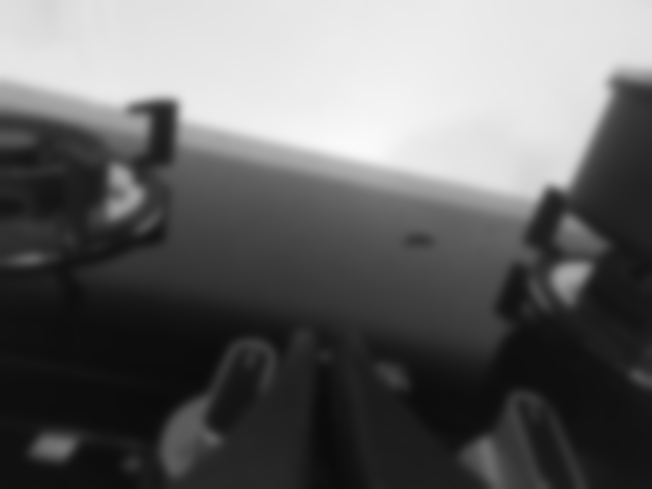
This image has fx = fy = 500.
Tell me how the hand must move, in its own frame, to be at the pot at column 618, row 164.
right 17.2 cm; up 0.1 cm; forward 18.7 cm

